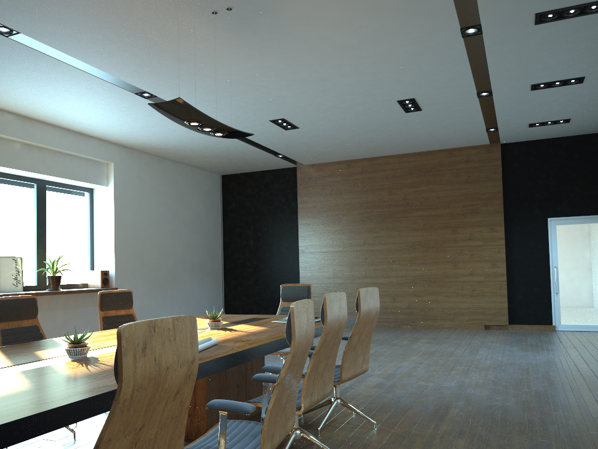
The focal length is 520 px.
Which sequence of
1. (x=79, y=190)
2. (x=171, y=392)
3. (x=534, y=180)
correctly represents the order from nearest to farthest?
1. (x=171, y=392)
2. (x=79, y=190)
3. (x=534, y=180)

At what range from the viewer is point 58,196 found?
8.99 metres

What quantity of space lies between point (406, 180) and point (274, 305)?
419 cm

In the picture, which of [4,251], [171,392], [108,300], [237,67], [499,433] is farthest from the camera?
[4,251]

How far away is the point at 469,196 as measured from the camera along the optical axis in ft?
34.5

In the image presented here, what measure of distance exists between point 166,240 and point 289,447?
25.6 ft

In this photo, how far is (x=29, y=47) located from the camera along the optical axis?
5489mm

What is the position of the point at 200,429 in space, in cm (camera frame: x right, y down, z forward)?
(-76, 138, 395)

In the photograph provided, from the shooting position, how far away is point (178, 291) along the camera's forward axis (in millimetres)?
11196

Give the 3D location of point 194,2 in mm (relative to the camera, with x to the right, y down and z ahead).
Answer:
(-942, -2218, 4673)

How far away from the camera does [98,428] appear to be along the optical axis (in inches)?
171

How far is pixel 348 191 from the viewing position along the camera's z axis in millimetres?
11518

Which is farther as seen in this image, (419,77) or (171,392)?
(419,77)

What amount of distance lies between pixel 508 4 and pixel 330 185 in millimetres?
7018

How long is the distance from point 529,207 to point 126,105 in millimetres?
7614

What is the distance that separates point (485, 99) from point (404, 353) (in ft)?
12.9

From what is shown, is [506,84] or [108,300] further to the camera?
[506,84]

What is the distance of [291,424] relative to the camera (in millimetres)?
2809

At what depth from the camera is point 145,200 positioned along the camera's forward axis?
1032cm

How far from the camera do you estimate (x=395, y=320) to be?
11.0 m

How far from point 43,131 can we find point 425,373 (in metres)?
6.75

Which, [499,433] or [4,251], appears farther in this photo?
[4,251]

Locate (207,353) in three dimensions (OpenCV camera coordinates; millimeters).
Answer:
(-542, 622, 3050)
